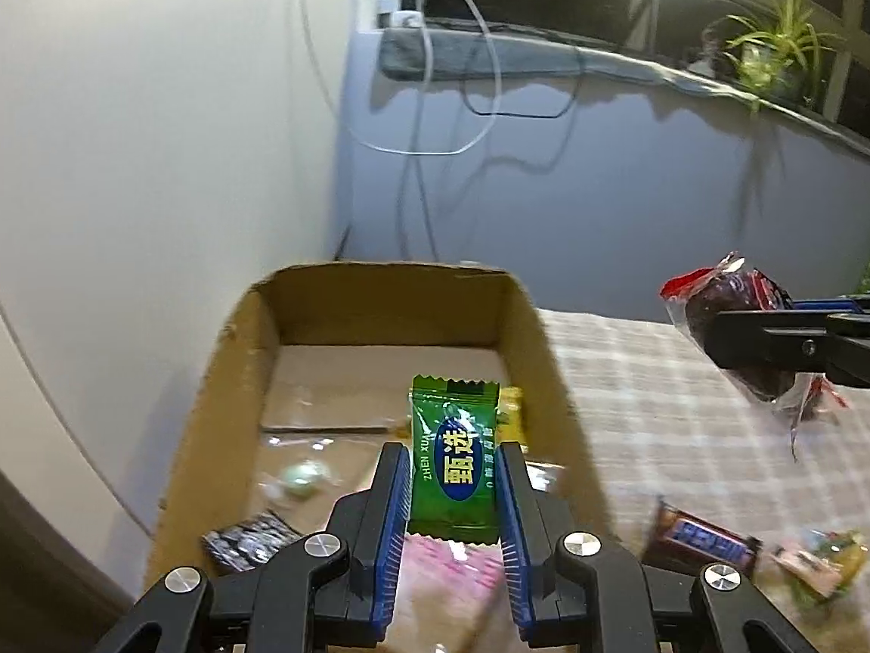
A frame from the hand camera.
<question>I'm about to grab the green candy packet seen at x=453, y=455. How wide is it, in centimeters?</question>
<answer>2 centimeters</answer>
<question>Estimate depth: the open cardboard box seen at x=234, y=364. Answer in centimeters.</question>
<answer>23 centimeters</answer>
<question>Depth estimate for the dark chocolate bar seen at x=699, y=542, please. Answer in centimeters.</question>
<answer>20 centimeters</answer>
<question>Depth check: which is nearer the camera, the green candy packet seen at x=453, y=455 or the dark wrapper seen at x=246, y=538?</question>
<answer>The green candy packet</answer>
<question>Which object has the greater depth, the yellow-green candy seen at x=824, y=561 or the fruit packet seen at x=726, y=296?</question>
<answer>The yellow-green candy</answer>
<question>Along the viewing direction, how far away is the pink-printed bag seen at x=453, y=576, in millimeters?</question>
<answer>161 millimeters</answer>
